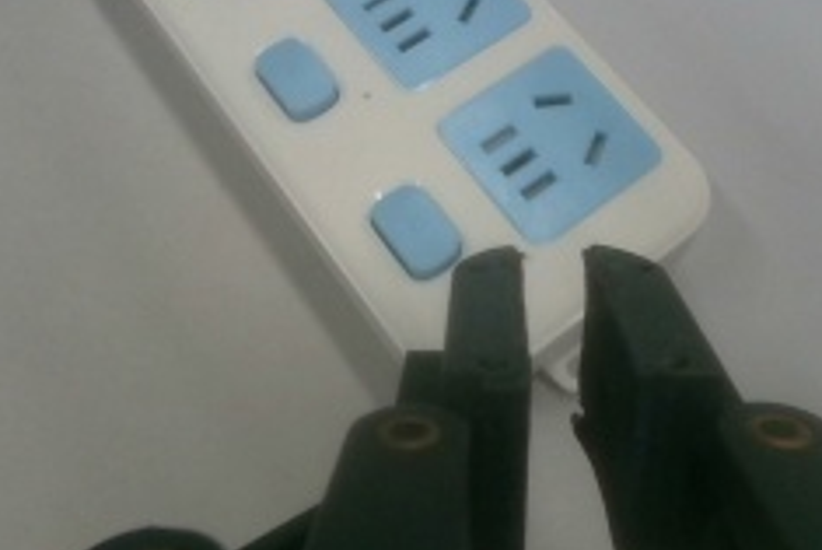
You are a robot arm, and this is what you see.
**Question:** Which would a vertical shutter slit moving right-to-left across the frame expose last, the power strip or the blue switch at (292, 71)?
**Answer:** the blue switch

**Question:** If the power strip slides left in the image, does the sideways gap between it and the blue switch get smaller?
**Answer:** yes

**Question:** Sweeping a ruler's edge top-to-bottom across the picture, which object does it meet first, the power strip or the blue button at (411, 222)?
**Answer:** the power strip

